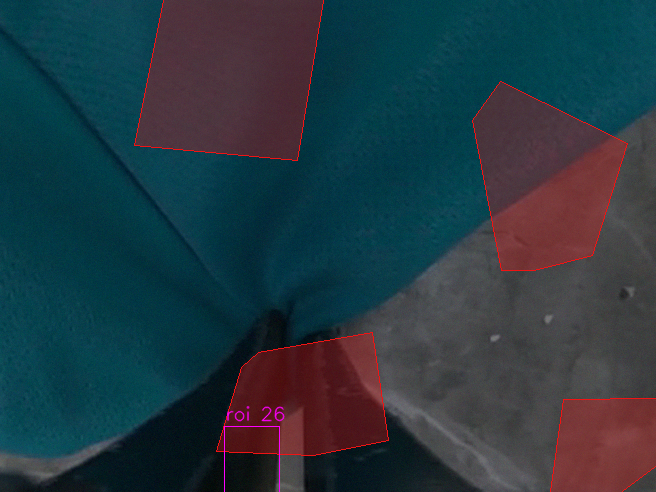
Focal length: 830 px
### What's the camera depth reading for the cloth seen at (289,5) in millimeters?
129

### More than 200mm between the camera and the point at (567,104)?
no

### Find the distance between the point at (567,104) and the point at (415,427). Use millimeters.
71

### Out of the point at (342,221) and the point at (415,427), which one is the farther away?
point at (415,427)

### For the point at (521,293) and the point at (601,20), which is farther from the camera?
point at (521,293)

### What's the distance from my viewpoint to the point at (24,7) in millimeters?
129

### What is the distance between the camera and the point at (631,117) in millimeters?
139

